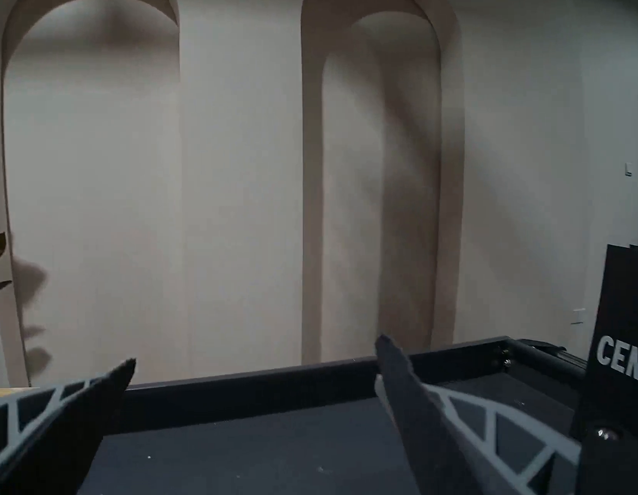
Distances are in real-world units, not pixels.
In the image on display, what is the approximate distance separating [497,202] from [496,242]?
0.192 m

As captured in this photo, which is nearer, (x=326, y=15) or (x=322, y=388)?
(x=322, y=388)

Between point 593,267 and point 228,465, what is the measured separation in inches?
114.17

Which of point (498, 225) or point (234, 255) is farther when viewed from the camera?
point (498, 225)

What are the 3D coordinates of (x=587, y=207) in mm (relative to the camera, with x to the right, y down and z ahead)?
(1530, -237, 2138)

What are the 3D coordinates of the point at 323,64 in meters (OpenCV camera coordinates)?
(0.037, -0.858, 1.770)

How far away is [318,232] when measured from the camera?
6.052ft

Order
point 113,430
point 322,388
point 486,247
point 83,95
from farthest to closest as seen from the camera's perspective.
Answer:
point 486,247 > point 83,95 > point 322,388 > point 113,430

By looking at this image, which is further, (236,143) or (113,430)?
(236,143)

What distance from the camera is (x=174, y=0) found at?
1.392m

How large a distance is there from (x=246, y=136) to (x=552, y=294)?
1.838 meters

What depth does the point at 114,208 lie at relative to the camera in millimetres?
1529

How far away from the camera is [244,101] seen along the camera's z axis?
1.484 meters

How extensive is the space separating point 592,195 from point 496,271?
3.648 feet

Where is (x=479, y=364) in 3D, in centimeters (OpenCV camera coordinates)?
(24.0, 16.9, 55.9)

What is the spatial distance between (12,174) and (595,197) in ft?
10.866

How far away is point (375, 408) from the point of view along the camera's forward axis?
46.8 centimetres

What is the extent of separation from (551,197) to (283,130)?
1477mm

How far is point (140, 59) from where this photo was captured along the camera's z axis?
1.503 m

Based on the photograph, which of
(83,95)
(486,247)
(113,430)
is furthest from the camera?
(486,247)

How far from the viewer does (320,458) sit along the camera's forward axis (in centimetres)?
36.7

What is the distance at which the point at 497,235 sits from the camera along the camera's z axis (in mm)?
1936

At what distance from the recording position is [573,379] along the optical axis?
47.0 cm
